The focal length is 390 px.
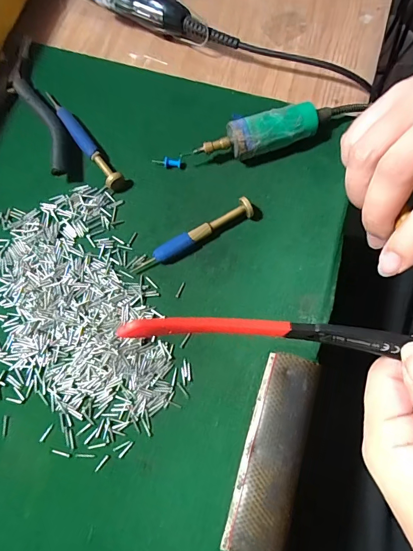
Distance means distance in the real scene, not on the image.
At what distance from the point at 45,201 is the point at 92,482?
202 millimetres

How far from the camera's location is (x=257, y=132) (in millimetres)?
283

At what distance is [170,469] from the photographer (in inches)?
9.48

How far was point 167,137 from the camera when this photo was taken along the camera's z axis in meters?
0.316

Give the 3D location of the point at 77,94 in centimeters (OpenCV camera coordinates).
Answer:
(-11.0, -15.4, 33.1)

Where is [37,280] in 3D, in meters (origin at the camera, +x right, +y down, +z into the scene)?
(-0.122, 0.004, 0.279)

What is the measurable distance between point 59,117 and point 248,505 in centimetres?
31.3

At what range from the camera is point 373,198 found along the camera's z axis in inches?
6.94

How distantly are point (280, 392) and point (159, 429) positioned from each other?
0.264 feet

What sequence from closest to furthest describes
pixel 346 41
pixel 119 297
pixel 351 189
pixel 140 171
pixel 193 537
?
pixel 351 189 → pixel 193 537 → pixel 119 297 → pixel 140 171 → pixel 346 41

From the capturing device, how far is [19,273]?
282 millimetres

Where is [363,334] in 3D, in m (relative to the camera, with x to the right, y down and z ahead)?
(0.068, 0.026, 0.167)

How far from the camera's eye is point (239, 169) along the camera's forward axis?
0.302 m

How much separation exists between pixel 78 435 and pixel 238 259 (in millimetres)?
159

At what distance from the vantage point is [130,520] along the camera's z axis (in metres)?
0.234

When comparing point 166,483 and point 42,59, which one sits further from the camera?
point 42,59

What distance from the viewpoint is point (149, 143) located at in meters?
0.313

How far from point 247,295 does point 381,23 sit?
26.8 cm

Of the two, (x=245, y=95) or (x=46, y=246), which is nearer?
(x=46, y=246)

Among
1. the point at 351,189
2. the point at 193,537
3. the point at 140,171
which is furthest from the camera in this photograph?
the point at 140,171

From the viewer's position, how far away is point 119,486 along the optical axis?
23.9 centimetres

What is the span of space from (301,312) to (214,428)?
3.76 inches

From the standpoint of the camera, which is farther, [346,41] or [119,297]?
[346,41]
